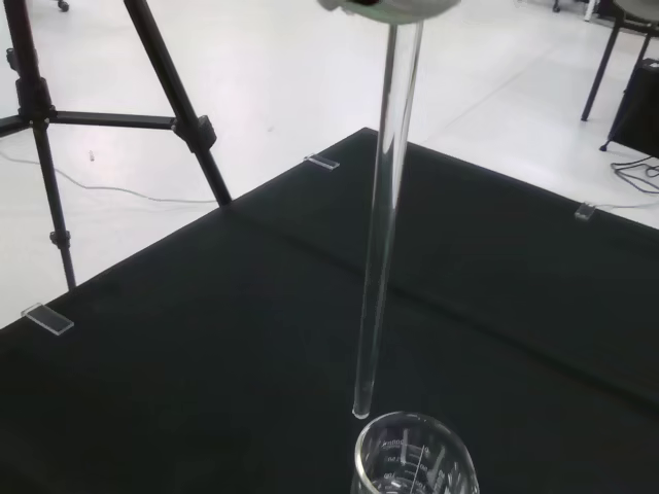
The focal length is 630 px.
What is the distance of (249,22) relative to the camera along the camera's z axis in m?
4.198

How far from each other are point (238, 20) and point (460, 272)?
3930 millimetres

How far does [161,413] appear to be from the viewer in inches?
19.22

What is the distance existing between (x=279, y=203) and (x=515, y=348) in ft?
1.093

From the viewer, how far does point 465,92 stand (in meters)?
3.598

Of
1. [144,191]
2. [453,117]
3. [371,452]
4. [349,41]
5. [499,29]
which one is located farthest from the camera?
[499,29]

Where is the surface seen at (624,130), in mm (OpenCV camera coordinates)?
(1452, -587, 3160)

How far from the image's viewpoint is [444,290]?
2.154 ft

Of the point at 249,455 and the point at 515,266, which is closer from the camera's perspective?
the point at 249,455

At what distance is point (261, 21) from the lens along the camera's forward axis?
4.247 meters

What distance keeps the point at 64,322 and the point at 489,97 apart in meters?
3.342

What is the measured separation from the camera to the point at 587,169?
2924 millimetres

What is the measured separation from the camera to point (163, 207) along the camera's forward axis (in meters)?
2.254

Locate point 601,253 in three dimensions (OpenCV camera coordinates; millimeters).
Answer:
(318, 7, 750)

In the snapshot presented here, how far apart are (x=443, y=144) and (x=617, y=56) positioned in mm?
2029

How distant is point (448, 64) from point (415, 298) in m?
3.602

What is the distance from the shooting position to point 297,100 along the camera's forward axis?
319.4cm

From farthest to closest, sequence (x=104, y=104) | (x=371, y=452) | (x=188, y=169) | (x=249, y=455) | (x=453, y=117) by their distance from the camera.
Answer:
1. (x=453, y=117)
2. (x=104, y=104)
3. (x=188, y=169)
4. (x=249, y=455)
5. (x=371, y=452)

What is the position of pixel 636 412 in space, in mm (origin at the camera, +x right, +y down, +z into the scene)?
(258, 140, 539)

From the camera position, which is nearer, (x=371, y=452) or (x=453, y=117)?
(x=371, y=452)

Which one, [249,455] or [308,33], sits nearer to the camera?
[249,455]

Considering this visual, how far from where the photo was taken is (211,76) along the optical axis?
3338 mm

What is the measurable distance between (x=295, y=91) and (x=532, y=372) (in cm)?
290.7
